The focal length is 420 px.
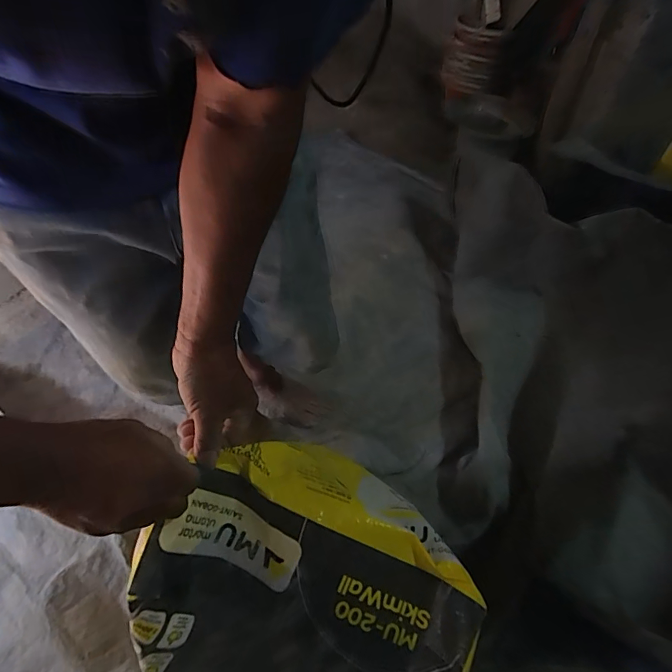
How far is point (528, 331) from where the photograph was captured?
93.5cm

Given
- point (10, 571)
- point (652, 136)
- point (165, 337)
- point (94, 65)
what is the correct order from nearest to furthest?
1. point (94, 65)
2. point (165, 337)
3. point (10, 571)
4. point (652, 136)

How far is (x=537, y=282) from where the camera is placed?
943 mm

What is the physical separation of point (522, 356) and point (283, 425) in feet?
1.87

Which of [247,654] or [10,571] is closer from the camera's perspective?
[247,654]

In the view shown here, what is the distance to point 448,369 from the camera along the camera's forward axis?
41.16 inches

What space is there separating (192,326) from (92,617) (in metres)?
0.66

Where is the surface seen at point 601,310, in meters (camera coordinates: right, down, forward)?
(0.500, -0.046, 0.752)

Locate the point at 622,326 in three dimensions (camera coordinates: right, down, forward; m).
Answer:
(0.500, -0.016, 0.693)

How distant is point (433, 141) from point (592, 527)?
1701 mm

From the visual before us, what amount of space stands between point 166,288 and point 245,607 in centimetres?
35.7

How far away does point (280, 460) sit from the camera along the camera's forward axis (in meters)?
0.45

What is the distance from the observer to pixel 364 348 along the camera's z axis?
1060mm

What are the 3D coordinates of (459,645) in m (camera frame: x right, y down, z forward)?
(0.112, 0.280, 0.363)

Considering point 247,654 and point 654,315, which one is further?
point 654,315

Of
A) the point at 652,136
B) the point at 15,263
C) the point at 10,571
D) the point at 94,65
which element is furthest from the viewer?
the point at 652,136

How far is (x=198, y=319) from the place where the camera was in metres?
0.40

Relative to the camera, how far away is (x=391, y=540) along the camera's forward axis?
0.41 m

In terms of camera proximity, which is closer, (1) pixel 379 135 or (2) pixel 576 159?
(2) pixel 576 159

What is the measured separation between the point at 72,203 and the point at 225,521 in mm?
346

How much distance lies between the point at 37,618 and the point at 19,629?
3.0 centimetres

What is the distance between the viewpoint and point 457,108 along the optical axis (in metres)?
1.74

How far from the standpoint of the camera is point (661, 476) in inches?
20.80
